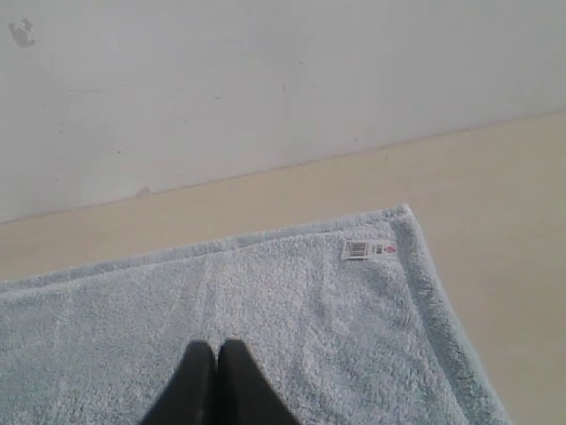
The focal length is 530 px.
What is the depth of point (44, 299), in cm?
55.4
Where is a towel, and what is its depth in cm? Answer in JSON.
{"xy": [11, 384], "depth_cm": 44.8}
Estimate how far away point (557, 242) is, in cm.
42.8
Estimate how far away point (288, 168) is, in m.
0.68
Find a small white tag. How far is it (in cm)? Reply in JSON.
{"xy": [356, 249], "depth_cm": 48.5}
